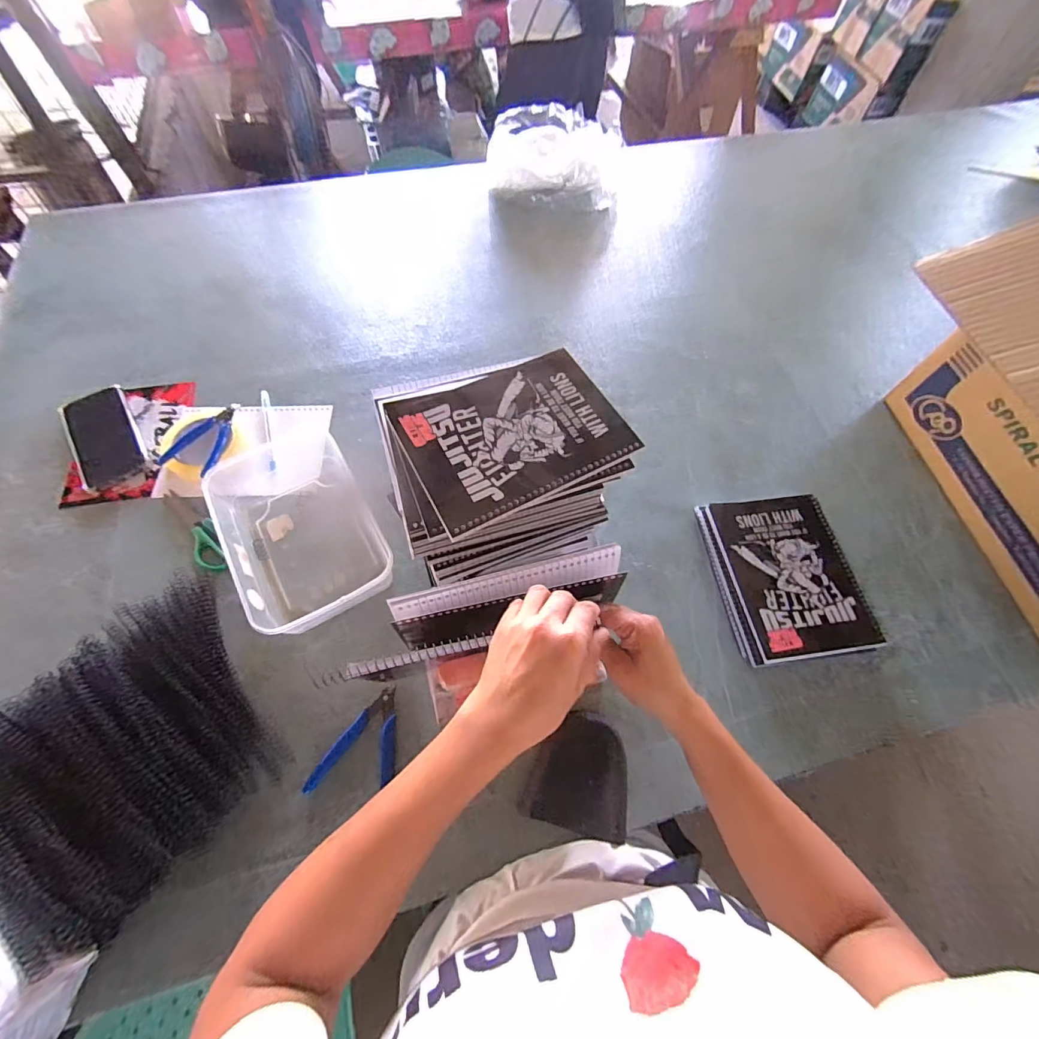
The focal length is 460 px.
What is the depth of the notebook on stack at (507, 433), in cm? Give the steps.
Opposite edges: (413, 477), (599, 388)
Physical size parallel to the image plane ≈ 19.2 cm
Size in the image = sqrt((599 - 413)^2 + (477 - 388)^2) = 206 px
Distance from the camera = focal length * physical size / size in the image = 460 * 19.2 / 206 = 42.9 cm
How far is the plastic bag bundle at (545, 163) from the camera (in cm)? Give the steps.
Opposite edges: (485, 155), (621, 155)
Physical size parallel to the image plane ≈ 28.7 cm
Size in the image = 621 - 485 = 136 px
Distance from the camera = focal length * physical size / size in the image = 460 * 28.7 / 136 = 97.1 cm
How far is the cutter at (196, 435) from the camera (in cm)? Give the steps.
Opposite edges: (156, 464), (233, 408)
Physical size parallel to the image plane ≈ 13.1 cm
Size in the image = sqrt((233 - 156)^2 + (464 - 408)^2) = 95 px
Distance from the camera = focal length * physical size / size in the image = 460 * 13.1 / 95 = 63.4 cm
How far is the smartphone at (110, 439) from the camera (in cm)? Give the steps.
Opposite edges: (89, 394), (120, 486)
Physical size parallel to the image plane ≈ 13.4 cm
Size in the image = sqrt((120 - 89)^2 + (486 - 394)^2) = 97 px
Distance from the camera = focal length * physical size / size in the image = 460 * 13.4 / 97 = 63.5 cm
